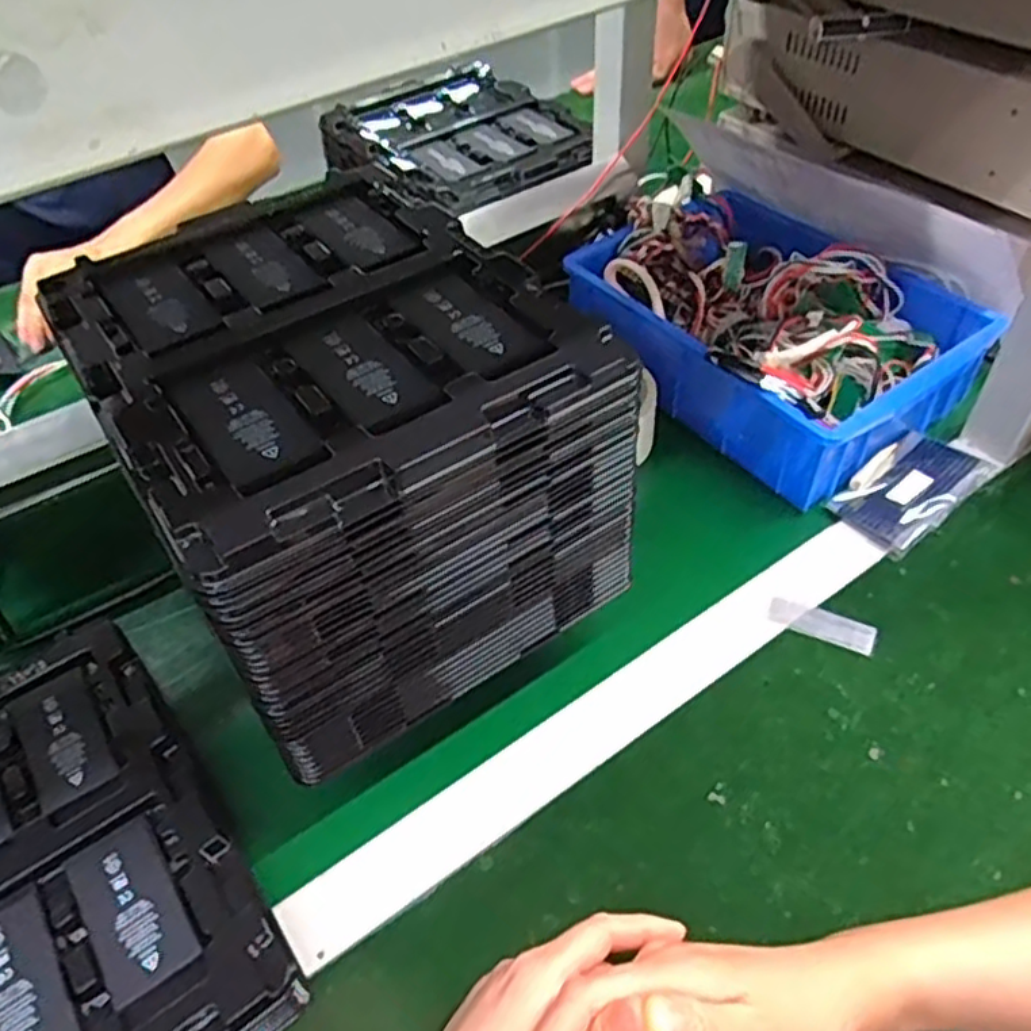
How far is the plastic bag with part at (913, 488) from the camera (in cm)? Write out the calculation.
Endpoints: (826, 506), (1000, 469)
Physical size ~ 12.8 cm
Size in the image = sqrt((1000 - 826)**2 + (506 - 469)**2) = 178 px
Focal length ~ 830 px
Depth = focal length * physical size / size in the image = 830 * 12.8 / 178 = 59.7 cm
